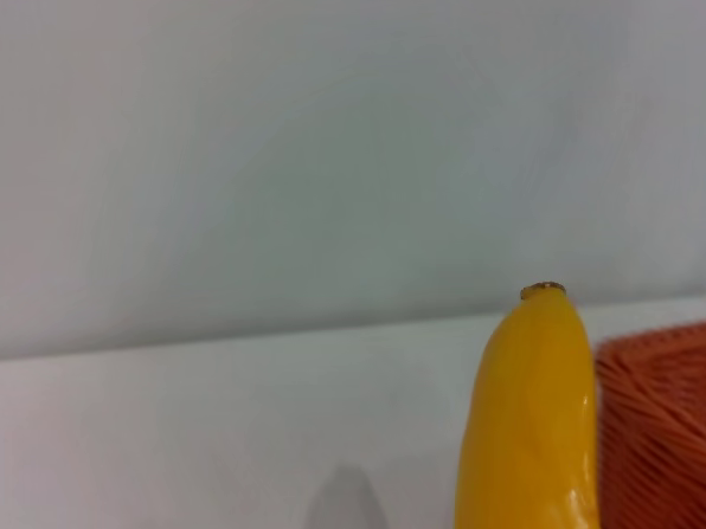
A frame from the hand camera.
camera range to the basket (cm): 27.5
